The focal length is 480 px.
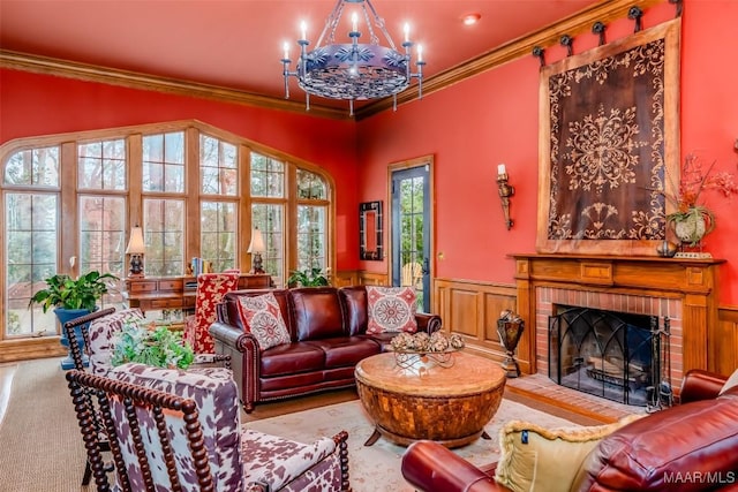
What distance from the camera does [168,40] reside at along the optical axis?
16.3 feet

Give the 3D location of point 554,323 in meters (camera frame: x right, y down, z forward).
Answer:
(1.78, 0.74, 4.61)

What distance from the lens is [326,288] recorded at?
487 cm

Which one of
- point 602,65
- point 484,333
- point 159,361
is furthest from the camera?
point 484,333

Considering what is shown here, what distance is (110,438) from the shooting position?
1.58 meters

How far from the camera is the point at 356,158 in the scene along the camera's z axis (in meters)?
7.79

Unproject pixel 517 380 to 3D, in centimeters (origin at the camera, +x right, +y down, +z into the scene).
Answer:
(141, 129, 457)

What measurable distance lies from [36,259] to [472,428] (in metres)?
5.29

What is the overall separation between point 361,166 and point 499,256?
3.20 meters

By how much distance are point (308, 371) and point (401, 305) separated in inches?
47.3

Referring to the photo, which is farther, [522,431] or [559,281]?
[559,281]

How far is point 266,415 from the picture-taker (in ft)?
12.3

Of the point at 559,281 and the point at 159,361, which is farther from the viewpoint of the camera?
the point at 559,281

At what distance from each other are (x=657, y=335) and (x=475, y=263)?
214 cm

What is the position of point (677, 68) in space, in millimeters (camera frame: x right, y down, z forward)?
(2391, -1377, 3715)

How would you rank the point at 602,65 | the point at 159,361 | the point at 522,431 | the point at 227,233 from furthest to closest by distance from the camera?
1. the point at 227,233
2. the point at 602,65
3. the point at 159,361
4. the point at 522,431

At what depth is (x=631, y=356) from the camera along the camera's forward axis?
411 centimetres

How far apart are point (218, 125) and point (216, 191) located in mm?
915

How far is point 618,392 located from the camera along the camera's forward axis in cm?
410

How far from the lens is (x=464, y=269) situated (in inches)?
225

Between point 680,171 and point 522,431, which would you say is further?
point 680,171

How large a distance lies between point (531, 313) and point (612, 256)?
1024 millimetres

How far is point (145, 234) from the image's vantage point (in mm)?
6148
